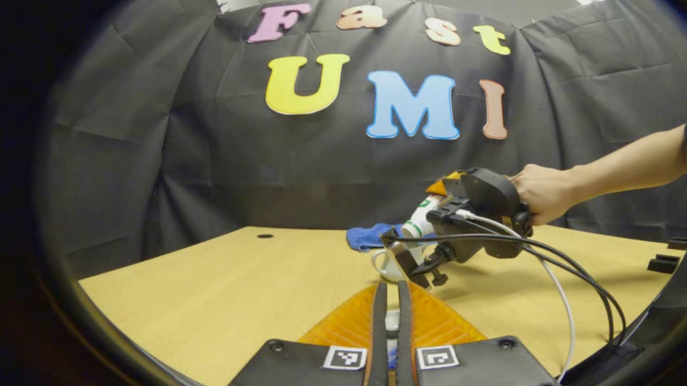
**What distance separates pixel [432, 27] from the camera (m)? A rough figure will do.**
It's about 0.81 metres away.

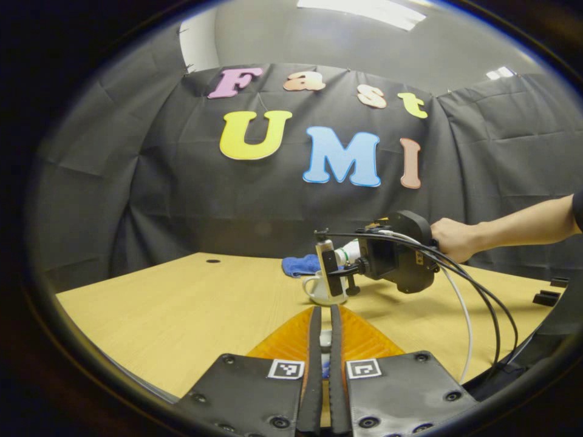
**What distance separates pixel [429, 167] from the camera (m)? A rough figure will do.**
It's about 0.89 metres away.

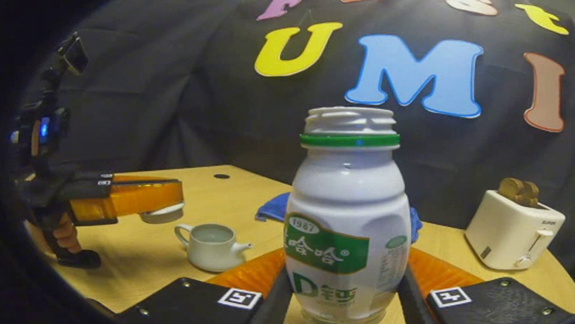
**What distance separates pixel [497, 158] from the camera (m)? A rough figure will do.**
It's about 0.32 metres away.

